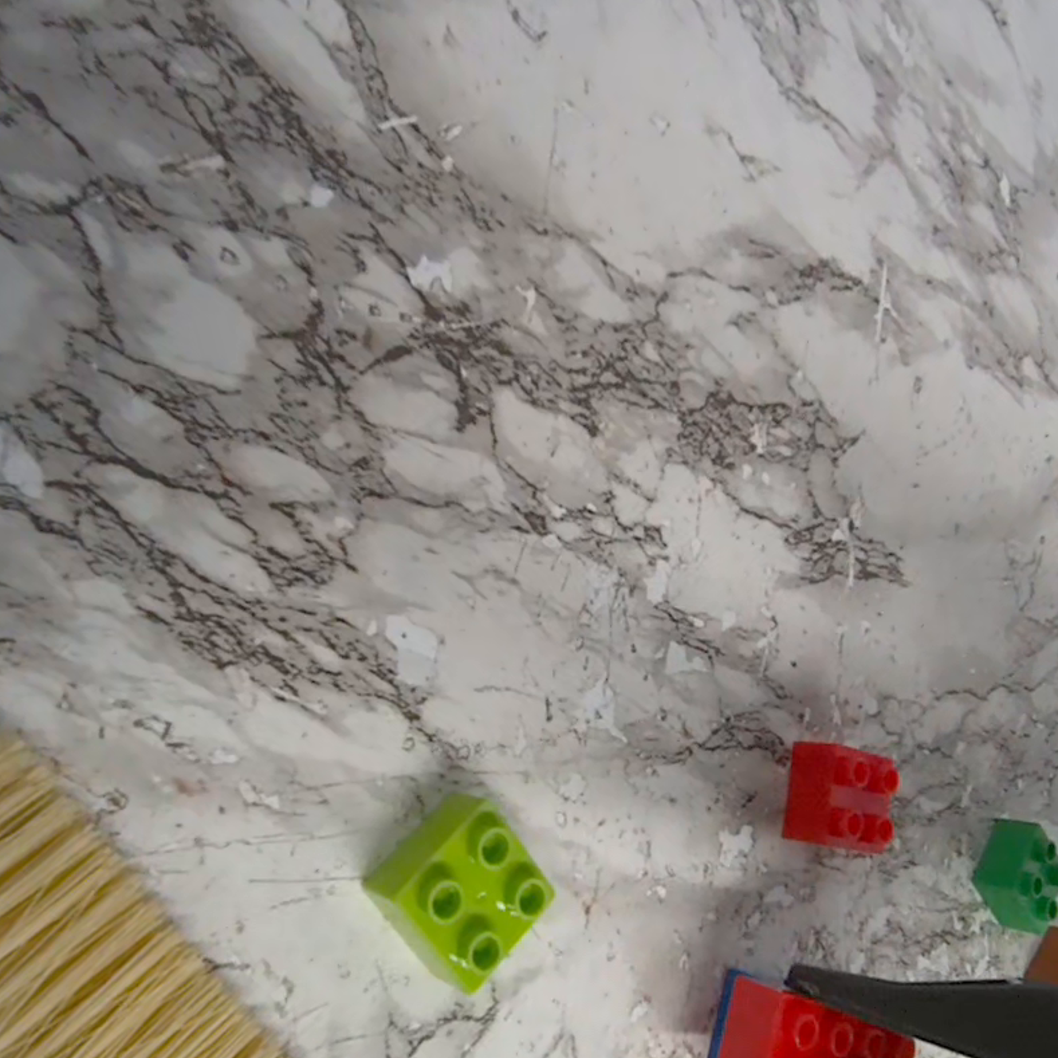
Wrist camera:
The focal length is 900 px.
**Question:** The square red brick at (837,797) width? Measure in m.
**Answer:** 0.037

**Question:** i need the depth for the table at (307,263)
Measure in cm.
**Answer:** 21.3

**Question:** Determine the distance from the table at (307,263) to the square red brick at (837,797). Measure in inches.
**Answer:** 8.3

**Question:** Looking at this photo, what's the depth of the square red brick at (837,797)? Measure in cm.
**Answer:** 29.5

